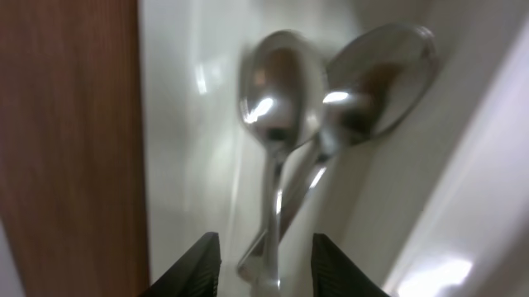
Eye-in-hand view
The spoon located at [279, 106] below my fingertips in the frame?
No
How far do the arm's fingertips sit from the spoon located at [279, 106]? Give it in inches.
Roughly 2.3 inches
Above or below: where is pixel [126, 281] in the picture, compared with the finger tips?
Below
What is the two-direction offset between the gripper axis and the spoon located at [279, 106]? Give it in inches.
Right 0.3 inches / up 1.5 inches
